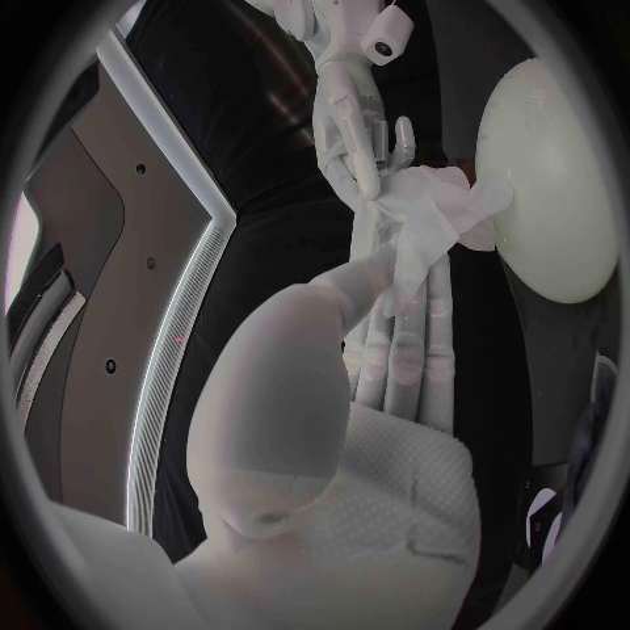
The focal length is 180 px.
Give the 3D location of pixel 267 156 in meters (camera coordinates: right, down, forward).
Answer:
(-0.355, -0.921, 1.050)

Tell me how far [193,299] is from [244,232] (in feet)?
1.918

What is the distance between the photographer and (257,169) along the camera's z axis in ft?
3.727

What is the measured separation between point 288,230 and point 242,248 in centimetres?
41.5

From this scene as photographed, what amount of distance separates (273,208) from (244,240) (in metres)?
0.296

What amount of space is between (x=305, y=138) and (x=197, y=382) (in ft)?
4.716

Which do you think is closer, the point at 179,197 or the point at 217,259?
the point at 179,197

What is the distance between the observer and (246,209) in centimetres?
140.7

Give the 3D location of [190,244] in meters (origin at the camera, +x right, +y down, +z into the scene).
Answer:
(-0.968, -0.448, 1.128)

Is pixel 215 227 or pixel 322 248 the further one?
pixel 215 227

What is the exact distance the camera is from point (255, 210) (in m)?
1.335

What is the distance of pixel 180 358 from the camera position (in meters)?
1.123

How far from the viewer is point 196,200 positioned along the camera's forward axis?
3.564ft

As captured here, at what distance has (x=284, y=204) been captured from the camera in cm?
116.7

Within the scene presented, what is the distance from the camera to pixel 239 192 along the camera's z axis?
130.0 centimetres

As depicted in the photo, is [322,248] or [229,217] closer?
[322,248]

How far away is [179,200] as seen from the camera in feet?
3.173
